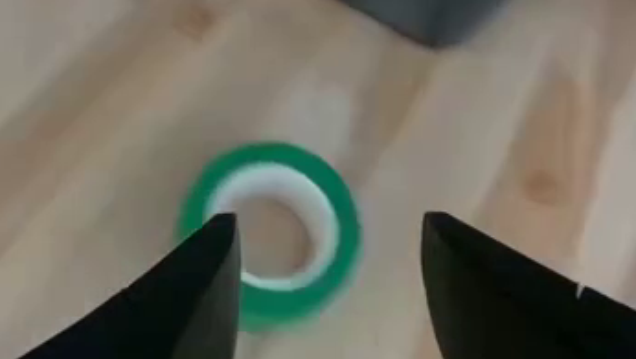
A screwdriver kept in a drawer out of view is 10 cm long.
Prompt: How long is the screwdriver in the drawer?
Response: 10 cm

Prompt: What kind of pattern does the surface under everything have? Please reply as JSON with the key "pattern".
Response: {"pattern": "wood grain"}

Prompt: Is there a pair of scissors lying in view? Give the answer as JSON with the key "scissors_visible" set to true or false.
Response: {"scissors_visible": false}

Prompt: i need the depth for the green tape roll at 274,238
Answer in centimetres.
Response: 22.0

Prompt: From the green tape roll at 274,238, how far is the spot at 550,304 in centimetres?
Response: 15.4

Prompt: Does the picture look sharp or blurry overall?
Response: Blurry

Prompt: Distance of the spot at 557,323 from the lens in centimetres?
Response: 6.8

